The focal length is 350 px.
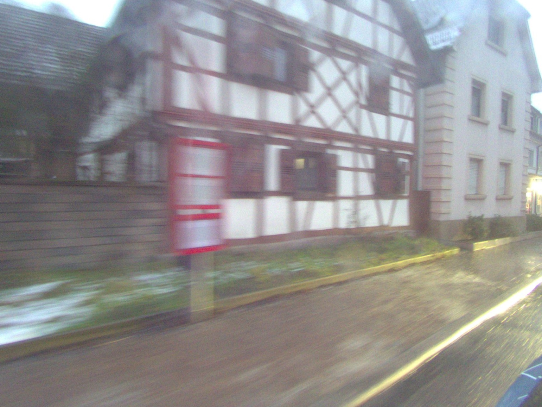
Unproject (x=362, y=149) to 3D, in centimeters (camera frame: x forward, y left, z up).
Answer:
(938, -242, 137)

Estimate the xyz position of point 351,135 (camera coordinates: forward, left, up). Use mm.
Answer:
(8920, -2033, 1645)

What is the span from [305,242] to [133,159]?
4052 mm

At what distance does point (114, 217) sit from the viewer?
222 inches

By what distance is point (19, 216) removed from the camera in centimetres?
487

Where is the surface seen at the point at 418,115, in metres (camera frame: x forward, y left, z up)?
(12.07, -4.96, 2.85)

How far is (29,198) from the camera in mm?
4910

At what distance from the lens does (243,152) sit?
6.92m

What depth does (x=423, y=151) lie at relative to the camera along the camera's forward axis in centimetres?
1189

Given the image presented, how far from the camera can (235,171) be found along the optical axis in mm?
6862

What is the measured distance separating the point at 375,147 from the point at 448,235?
166 inches

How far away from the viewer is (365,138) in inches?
364

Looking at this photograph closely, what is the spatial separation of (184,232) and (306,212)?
186 inches

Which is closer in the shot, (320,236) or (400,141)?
(320,236)

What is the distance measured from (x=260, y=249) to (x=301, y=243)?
1.30 metres

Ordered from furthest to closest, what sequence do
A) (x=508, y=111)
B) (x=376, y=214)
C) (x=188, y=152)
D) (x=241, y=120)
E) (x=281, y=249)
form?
(x=508, y=111) → (x=376, y=214) → (x=281, y=249) → (x=241, y=120) → (x=188, y=152)

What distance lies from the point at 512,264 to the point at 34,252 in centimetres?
993

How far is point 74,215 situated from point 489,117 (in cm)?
1383

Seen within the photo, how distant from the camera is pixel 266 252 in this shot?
6.71 metres

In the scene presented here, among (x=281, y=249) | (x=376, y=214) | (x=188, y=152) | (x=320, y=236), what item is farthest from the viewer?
(x=376, y=214)

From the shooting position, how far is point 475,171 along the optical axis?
1303 centimetres

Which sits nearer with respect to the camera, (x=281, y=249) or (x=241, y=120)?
(x=241, y=120)
